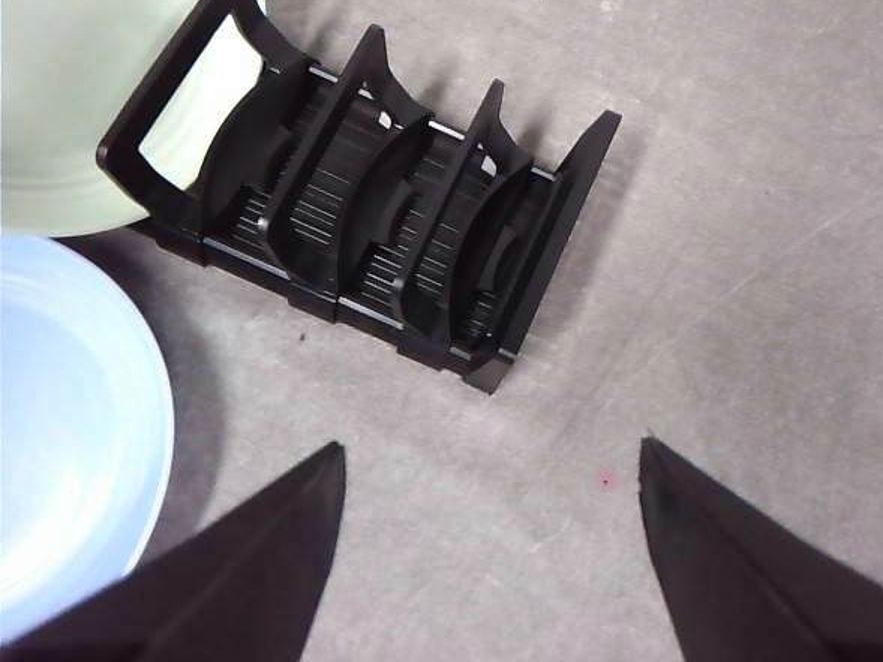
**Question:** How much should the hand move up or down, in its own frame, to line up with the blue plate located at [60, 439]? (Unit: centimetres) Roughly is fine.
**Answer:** Down: 9 centimetres

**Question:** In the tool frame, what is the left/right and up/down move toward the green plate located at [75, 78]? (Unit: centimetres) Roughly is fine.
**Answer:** Left: 19 centimetres / up: 6 centimetres

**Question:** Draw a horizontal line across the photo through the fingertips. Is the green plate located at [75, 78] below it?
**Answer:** No

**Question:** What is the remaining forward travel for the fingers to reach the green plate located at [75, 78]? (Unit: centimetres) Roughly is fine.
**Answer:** Approximately 21 centimetres

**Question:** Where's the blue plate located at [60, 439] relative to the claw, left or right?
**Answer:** Left

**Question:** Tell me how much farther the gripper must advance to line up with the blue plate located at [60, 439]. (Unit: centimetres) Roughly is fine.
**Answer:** Approximately 15 centimetres

